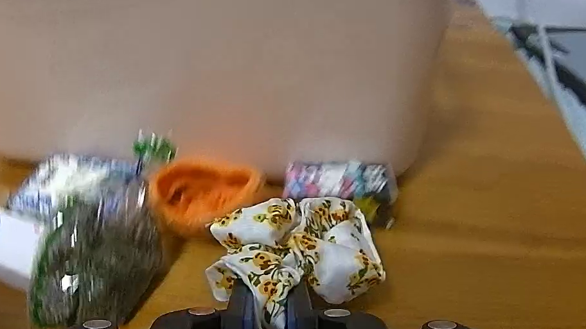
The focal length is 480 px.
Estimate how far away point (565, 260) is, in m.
0.20
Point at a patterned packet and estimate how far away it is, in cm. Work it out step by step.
Position in the image: (338, 181)
Edges: (284, 179), (395, 197)
Size in pixels = sqrt((395 - 284)**2 + (197 - 179)**2) = 112 px
Physical size ~ 5.2 cm
Distance = focal length * physical size / size in pixels = 480 * 5.2 / 112 = 22.3 cm
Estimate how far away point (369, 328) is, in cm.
9.1
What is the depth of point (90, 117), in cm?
23.4
